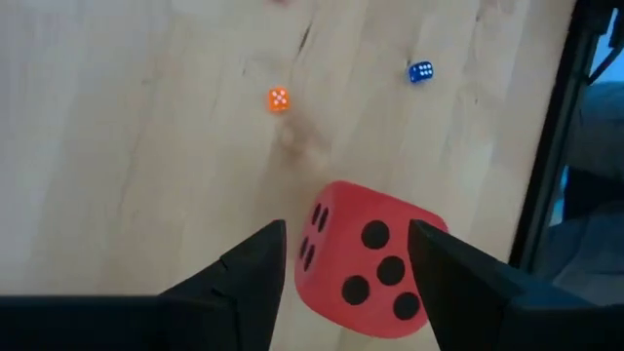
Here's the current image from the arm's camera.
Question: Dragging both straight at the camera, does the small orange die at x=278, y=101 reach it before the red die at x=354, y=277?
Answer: no

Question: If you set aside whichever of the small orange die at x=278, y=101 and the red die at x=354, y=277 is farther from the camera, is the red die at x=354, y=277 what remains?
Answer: yes

